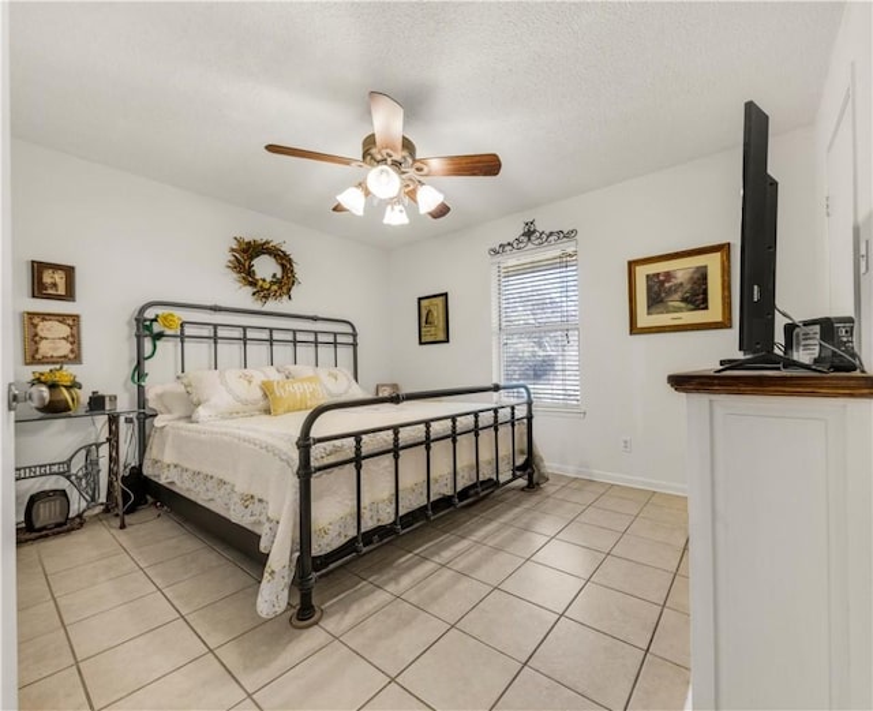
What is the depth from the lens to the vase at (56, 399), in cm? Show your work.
Opposite edges: (38, 408), (78, 408)
Real size across the line of sight ≈ 23.3 cm
Apparent size = 78 − 38 = 40 px
Focal length ≈ 390 px
Distance = focal length × real size / apparent size = 390 × 23.3 / 40 = 227.2 cm
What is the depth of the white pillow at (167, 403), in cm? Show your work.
Opposite edges: (147, 404), (194, 404)
Real size across the line of sight ≈ 32.9 cm
Apparent size = 194 − 147 = 47 px
Distance = focal length × real size / apparent size = 390 × 32.9 / 47 = 273.0 cm
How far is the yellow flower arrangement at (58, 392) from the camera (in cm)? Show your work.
Opposite edges: (31, 385), (81, 385)
Real size across the line of sight ≈ 29.3 cm
Apparent size = 81 − 31 = 50 px
Distance = focal length × real size / apparent size = 390 × 29.3 / 50 = 228.5 cm
